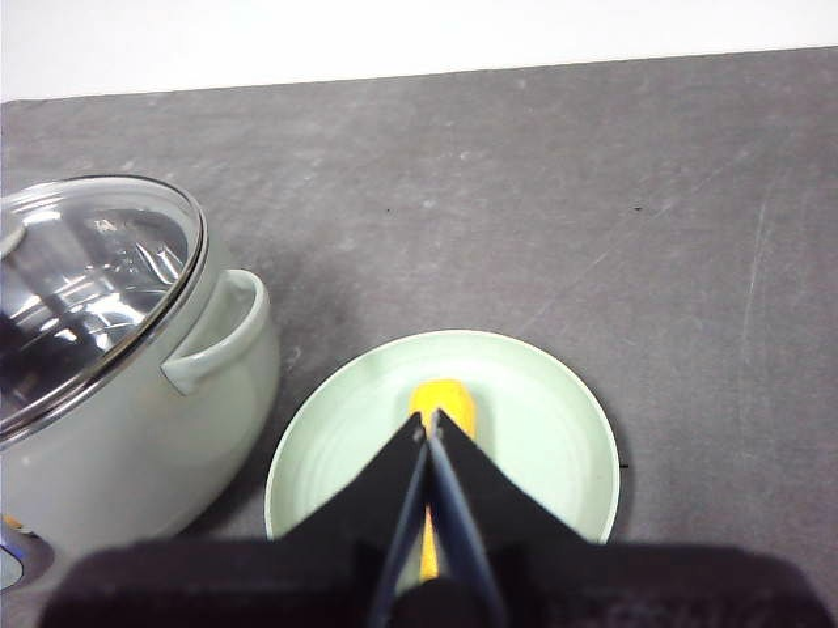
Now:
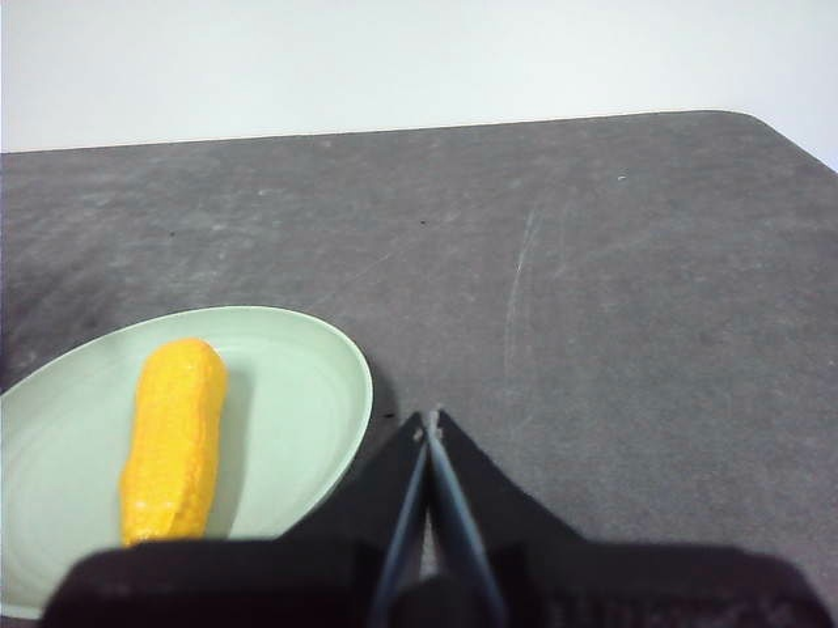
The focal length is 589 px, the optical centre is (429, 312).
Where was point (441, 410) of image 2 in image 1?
[676, 467]
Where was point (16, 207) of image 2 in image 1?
[241, 164]
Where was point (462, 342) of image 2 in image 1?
[693, 382]
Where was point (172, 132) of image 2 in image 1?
[364, 68]
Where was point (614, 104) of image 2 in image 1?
out of view
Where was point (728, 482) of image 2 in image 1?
out of view
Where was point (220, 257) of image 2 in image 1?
[437, 244]
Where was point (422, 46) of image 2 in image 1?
out of view
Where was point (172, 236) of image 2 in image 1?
[388, 213]
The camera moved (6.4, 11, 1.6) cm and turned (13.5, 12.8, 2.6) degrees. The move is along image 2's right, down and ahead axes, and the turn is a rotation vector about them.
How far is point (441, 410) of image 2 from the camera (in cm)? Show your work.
In image 1: (676, 467)
Lens distortion: small
Without the rotation = (676, 467) rotated by (-13.5, -12.8, -2.6) degrees = (557, 602)
Disparity in y = 602 - 410 = 192 px
Pixels from centre = 602 - 312 = 290 px
Depth = (focal length * move down - pixels from centre * move ahead) / disparity = (589 * 11 - 290 * 1.6) / 192 = (6479 - 464) / 192 = 6015 / 192 = 31.3 cm
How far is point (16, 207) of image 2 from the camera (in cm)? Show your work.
In image 1: (241, 164)
Lens distortion: small
Without the rotation = (241, 164) rotated by (-13.5, -12.8, -2.6) degrees = (86, 311)
Disparity in y = 311 - 207 = 104 px
Pixels from centre = 311 - 312 = -1 px
Depth = (focal length * move down - pixels from centre * move ahead) / disparity = (589 * 11 - (-1) * 1.6) / 104 = (6479 - (-1.6)) / 104 = 6480.6 / 104 = 62.3 cm
